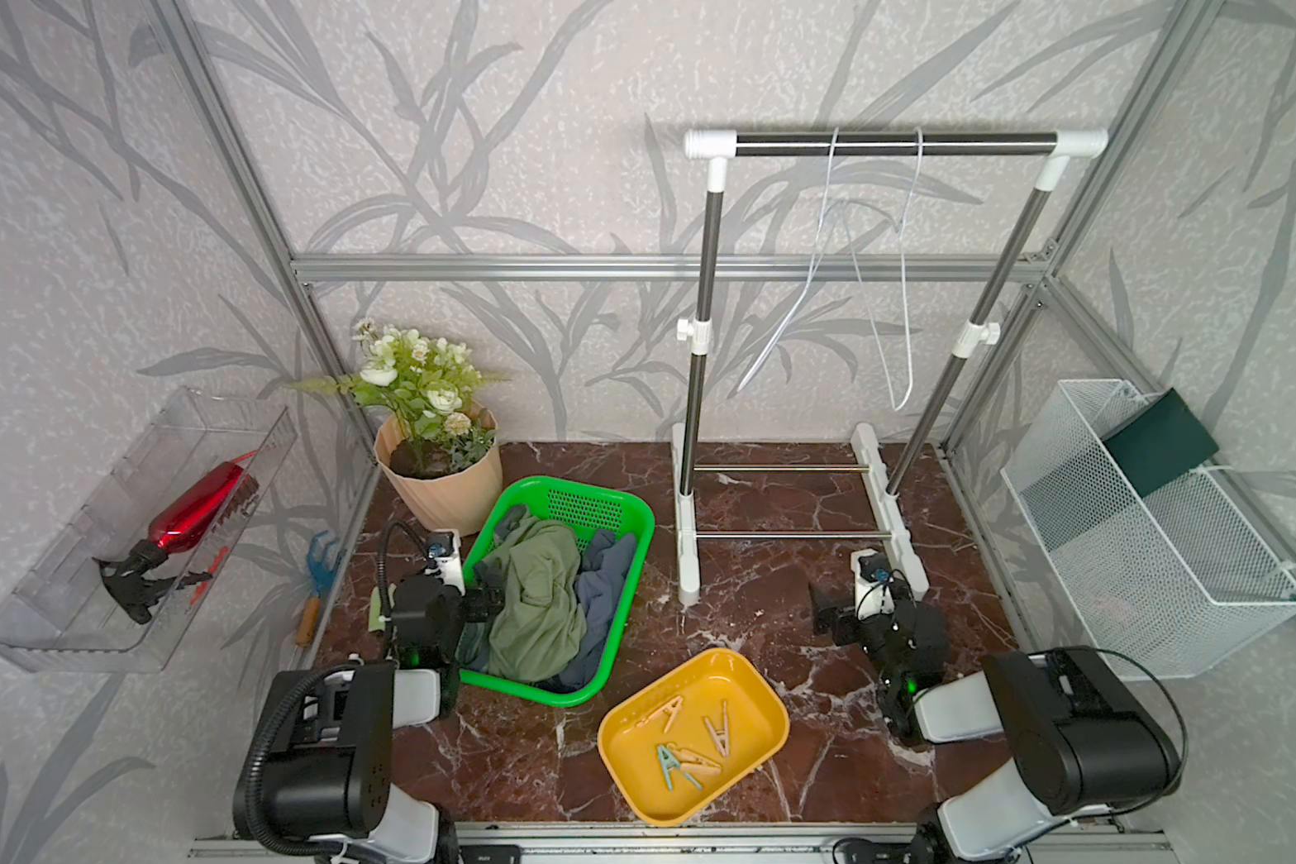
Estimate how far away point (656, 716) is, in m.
0.873
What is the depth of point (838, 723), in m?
0.877
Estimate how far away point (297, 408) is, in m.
1.021
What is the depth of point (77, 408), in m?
0.619
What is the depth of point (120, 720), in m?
0.676
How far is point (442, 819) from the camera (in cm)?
67.5
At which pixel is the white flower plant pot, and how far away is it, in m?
(437, 436), 0.995 m
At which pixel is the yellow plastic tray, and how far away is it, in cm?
(695, 727), 86.4 cm
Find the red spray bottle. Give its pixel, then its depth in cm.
(204, 506), 68.1 cm
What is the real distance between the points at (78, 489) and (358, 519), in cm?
54.1
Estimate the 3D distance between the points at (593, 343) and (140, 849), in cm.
92.7
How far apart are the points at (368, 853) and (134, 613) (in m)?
0.334
